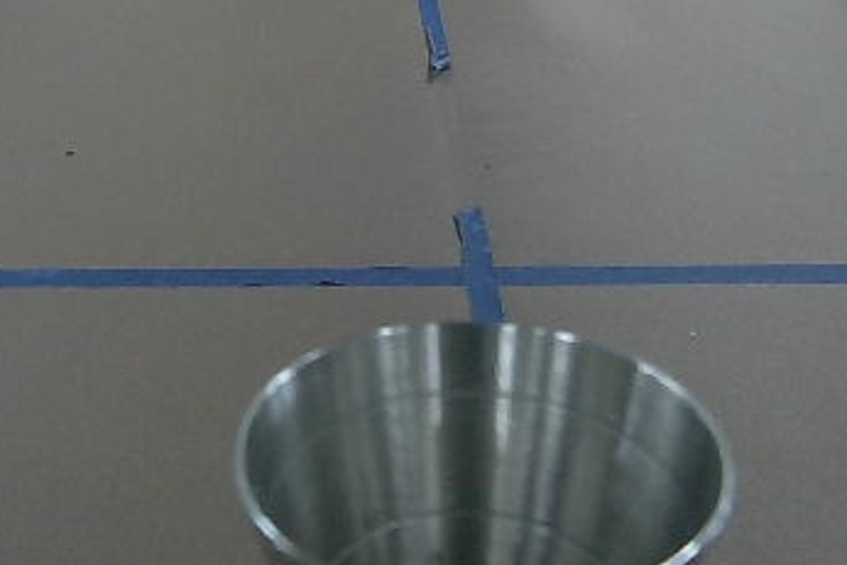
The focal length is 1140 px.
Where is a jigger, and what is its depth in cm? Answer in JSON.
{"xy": [485, 507], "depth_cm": 19.2}
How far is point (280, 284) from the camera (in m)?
0.353
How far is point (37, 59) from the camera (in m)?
0.500
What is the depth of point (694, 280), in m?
0.359
